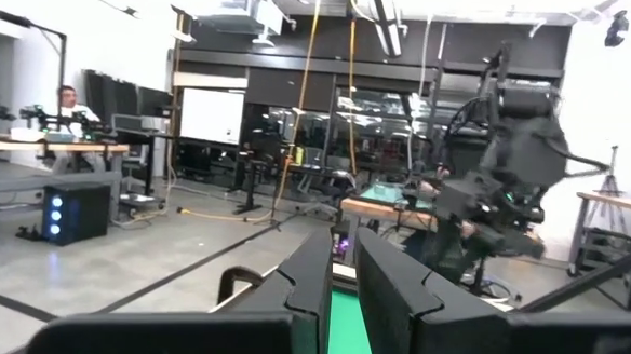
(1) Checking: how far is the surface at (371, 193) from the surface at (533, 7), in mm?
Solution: 3489mm
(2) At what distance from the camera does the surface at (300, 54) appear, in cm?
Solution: 492.0cm
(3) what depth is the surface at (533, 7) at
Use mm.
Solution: 4118mm
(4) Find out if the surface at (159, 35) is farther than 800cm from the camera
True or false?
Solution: false
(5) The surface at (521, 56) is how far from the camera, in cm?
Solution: 439.1cm
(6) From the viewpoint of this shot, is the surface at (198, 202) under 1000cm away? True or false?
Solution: true
